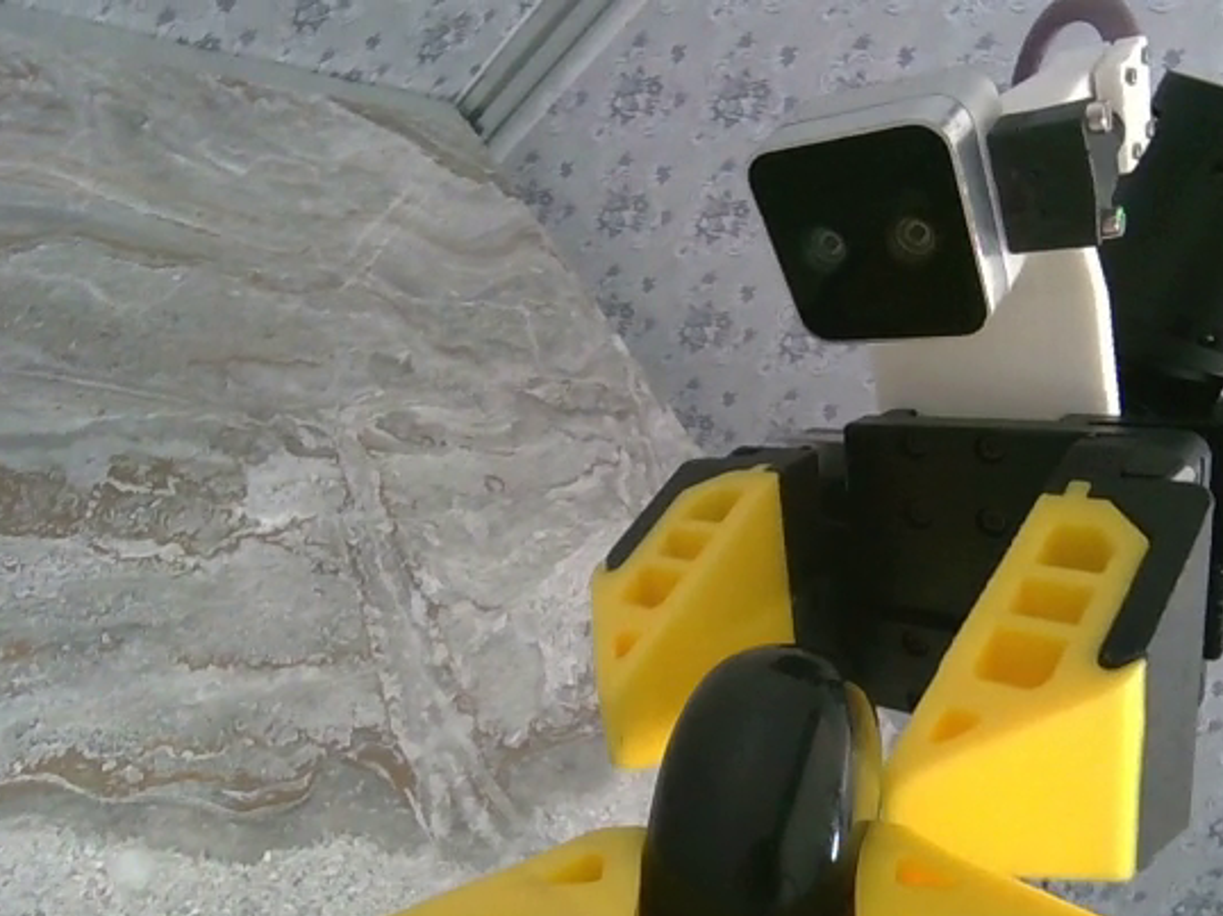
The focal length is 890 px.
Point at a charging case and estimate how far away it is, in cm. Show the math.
Position in the image: (762, 751)
Edges: (644, 860), (853, 874)
Apparent size = √((853 − 644)² + (874 − 860)²) = 209 px
Physical size ≈ 1.8 cm
Depth = focal length × physical size / apparent size = 890 × 1.8 / 209 = 7.7 cm
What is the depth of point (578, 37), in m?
0.695
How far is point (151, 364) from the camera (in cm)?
35.2
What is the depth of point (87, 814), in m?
0.258
